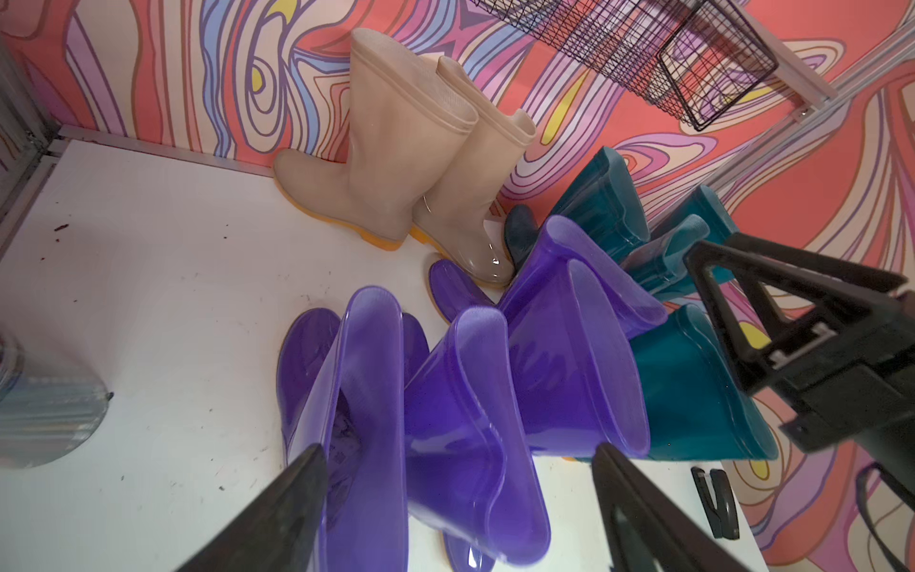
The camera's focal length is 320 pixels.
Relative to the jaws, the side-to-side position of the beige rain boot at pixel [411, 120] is 6 cm left.
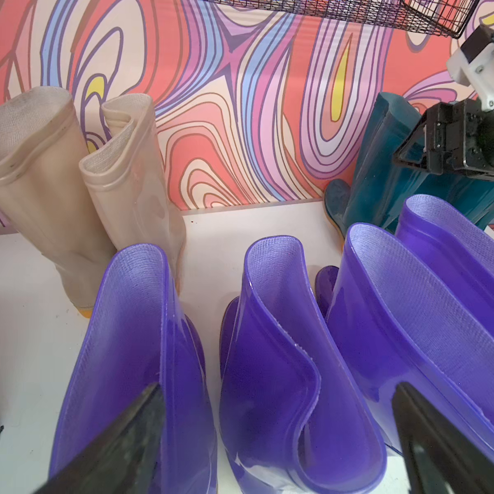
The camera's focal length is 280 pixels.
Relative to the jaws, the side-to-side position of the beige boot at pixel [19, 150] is 23 cm left.
